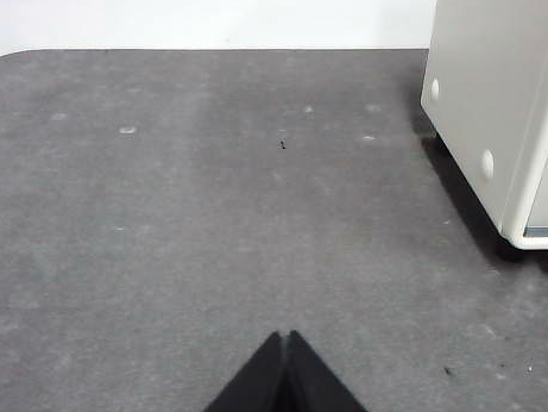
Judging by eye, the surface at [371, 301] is 306 millimeters from the camera.
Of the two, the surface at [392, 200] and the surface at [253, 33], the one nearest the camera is the surface at [392, 200].
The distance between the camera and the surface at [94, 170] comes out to 439 millimeters.
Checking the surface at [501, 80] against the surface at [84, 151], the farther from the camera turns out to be the surface at [84, 151].
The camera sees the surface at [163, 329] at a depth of 290 millimeters.
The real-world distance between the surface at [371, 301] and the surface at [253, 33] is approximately 492 millimeters.
